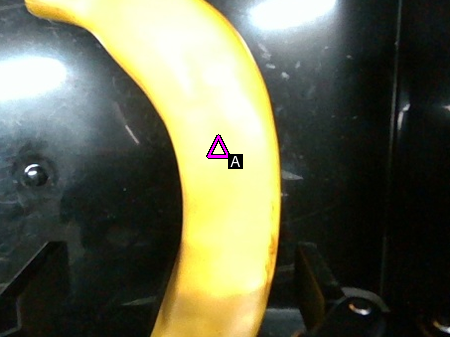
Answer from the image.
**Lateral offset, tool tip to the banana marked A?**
right by 1.4 cm

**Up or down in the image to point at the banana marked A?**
up

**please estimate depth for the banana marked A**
11.8 cm

